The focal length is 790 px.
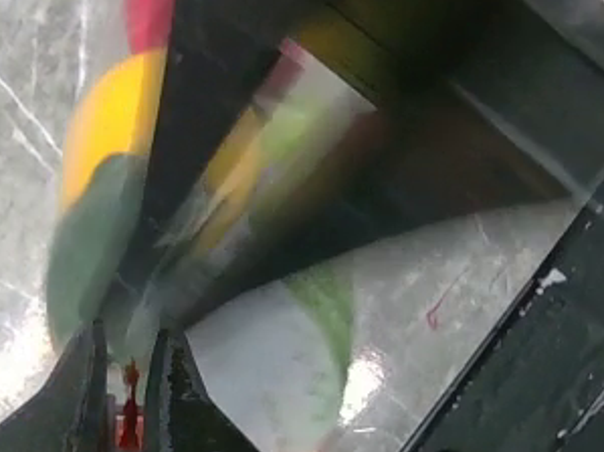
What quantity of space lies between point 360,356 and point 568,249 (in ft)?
0.432

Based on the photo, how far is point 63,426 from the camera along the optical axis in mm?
91

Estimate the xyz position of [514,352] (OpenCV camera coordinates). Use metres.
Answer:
(0.118, 0.072, 0.471)

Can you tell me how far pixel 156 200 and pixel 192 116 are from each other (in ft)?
0.071

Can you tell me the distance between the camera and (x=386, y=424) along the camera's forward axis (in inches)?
18.39

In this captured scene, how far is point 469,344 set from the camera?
0.472 meters

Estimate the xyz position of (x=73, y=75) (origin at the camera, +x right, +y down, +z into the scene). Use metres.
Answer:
(-0.135, -0.089, 0.457)

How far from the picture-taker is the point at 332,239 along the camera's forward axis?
146mm

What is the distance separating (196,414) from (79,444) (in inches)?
0.69

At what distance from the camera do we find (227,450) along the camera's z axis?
0.088 m

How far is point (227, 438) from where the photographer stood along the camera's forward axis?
9.2 centimetres

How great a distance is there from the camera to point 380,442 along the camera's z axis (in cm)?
46.7

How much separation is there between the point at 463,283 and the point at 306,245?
33.7cm

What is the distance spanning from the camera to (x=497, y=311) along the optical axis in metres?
0.473

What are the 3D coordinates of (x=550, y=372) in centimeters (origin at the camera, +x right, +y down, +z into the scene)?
(13.8, 8.3, 47.1)

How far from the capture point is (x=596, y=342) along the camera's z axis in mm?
473

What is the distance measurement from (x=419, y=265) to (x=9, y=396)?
0.254 meters
